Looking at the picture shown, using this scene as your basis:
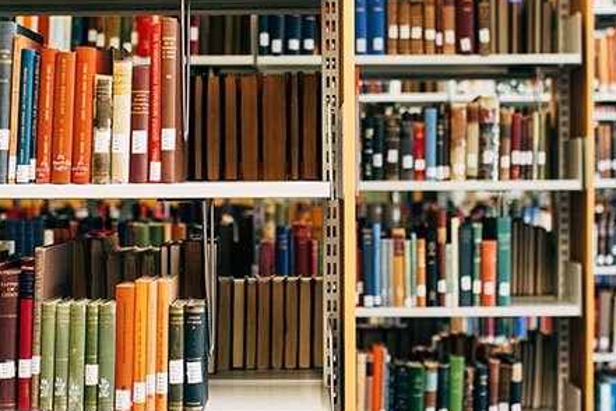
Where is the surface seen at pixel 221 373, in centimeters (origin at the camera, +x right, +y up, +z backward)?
(-21, -40, -195)

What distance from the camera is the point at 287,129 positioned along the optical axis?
1.74 meters

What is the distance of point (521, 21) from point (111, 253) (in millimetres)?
1943

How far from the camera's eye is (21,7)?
2060 millimetres

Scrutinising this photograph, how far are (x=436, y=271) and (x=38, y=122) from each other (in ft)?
5.56

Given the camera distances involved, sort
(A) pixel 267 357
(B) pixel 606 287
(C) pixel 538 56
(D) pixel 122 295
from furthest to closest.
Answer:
(B) pixel 606 287
(C) pixel 538 56
(A) pixel 267 357
(D) pixel 122 295

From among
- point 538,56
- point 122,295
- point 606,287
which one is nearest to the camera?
point 122,295

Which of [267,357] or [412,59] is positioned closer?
[267,357]

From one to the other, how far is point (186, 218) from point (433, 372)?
120 cm

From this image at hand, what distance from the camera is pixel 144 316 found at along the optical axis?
1.61 meters

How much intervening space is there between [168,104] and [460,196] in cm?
432

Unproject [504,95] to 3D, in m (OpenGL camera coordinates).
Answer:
(1.07, 0.60, -4.43)

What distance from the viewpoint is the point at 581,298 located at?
114 inches

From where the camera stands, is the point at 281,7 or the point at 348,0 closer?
the point at 348,0

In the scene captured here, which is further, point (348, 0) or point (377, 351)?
point (377, 351)

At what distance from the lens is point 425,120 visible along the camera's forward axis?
3002 mm

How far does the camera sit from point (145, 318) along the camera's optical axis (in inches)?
63.2

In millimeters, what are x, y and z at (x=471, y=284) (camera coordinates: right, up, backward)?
(588, -284, -2926)

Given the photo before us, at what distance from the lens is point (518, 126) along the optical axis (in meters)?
3.03

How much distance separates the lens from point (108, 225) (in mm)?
3225

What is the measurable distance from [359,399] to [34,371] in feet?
4.87

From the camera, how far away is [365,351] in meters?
2.95

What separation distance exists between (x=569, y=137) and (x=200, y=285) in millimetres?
1742
